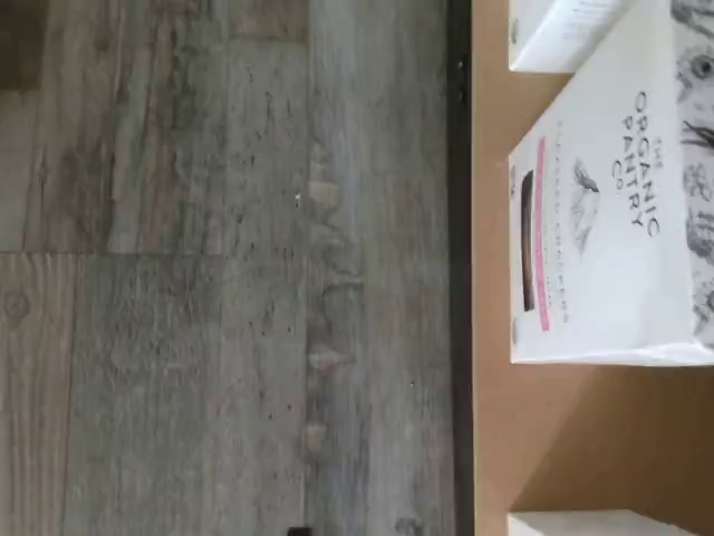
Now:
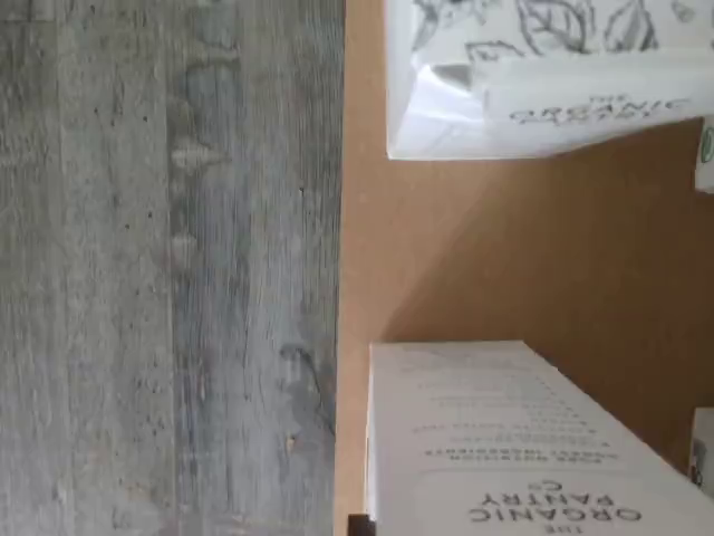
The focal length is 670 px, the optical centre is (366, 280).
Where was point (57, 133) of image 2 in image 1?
[217, 341]
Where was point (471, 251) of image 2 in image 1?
[578, 435]
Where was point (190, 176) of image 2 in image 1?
[322, 374]
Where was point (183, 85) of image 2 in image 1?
[320, 303]
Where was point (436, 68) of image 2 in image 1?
[709, 342]
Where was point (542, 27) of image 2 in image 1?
out of view
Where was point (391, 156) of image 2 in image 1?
[513, 361]
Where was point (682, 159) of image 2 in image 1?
out of view
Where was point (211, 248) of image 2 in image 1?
[338, 434]
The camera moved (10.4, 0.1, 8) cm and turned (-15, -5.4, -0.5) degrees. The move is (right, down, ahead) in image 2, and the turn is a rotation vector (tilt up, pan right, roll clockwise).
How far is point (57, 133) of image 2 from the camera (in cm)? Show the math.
Same point in image 1: (217, 341)
Lens distortion: small
Corrected for the turn = (217, 341) rotated by (15, 5.4, 0.5) degrees = (281, 164)
Disparity in x = 281 - 57 = 224 px
Pixels from centre = 281 - 366 = -85 px
Depth = (focal length * move right - pixels from centre * move ahead) / disparity = (670 * 10.4 - (-85) * 8) / 224 = (6968 - (-680)) / 224 = 7648 / 224 = 34.1 cm
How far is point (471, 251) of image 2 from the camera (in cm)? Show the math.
Same point in image 1: (578, 435)
Lens distortion: small
Corrected for the turn = (578, 435) rotated by (15, 5.4, 0.5) degrees = (643, 261)
Disparity in x = 643 - 471 = 172 px
Pixels from centre = 643 - 366 = 277 px
Depth = (focal length * move right - pixels from centre * move ahead) / disparity = (670 * 10.4 - 277 * 8) / 172 = (6968 - 2216) / 172 = 4752 / 172 = 27.6 cm
